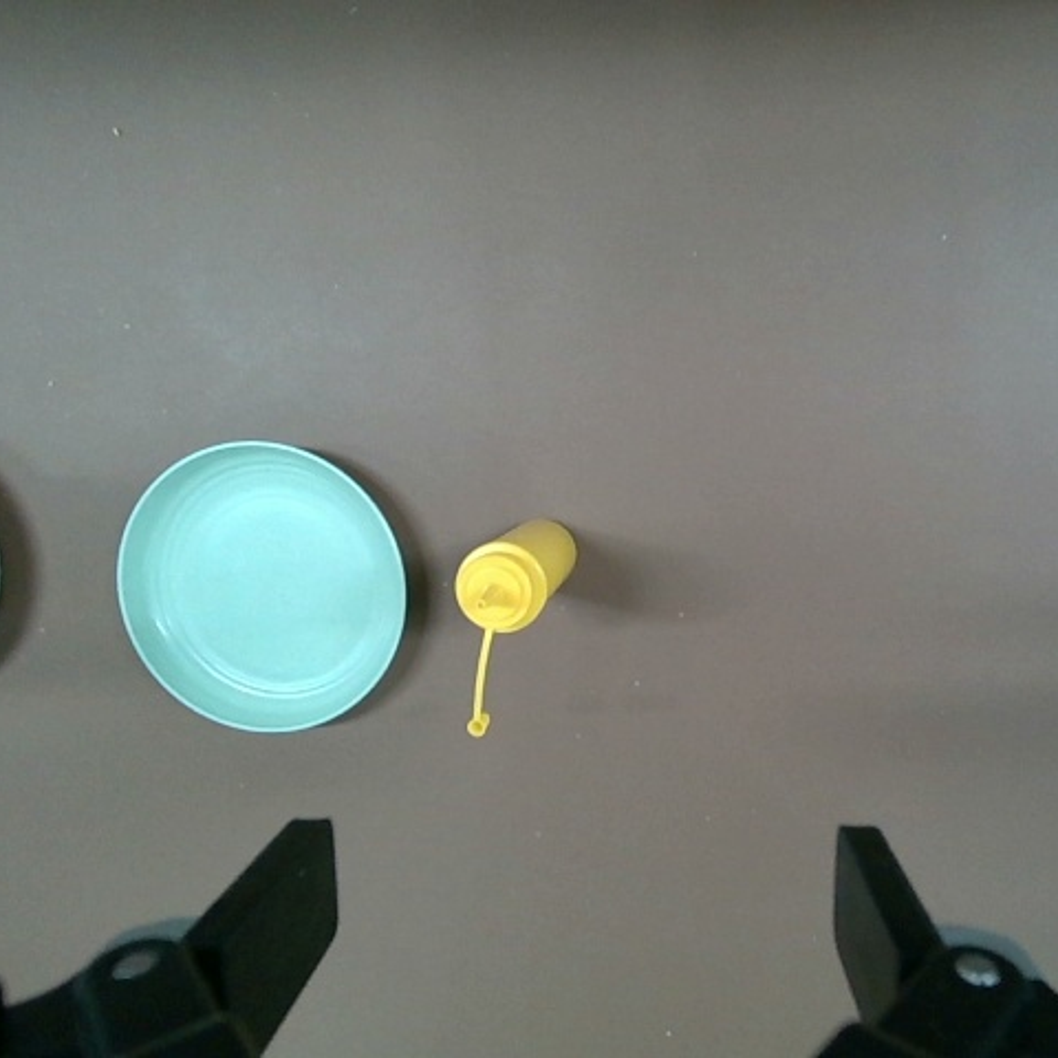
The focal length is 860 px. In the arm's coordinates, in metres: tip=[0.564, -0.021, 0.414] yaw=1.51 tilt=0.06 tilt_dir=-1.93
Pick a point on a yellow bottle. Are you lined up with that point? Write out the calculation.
Yellow bottle: at (508, 578)
Spot straight below the gripper: (663, 561)
Gap right in the image ≈ -0.074 m
Gap up in the image ≈ 0.011 m
Image right, in the arm's axes = (cos(yaw), sin(yaw)) = (cos(1.51), sin(1.51)) = (0.061, 0.998)
Image up, in the arm's axes = (-sin(yaw), cos(yaw)) = (-0.998, 0.061)
Move = gap right * image right + gap up * image up = -0.074 * (0.061, 0.998) + 0.011 * (-0.998, 0.061) = (-0.015, -0.073) m
New position = tip + move = (0.564, -0.021) + (-0.015, -0.073) = (0.549, -0.094) m
Distance to move = sqrt((-0.015)^2 + (-0.073)^2) = 0.075 m
Lined up (within 0.02 m)? 0.075 >= 0.02, so no
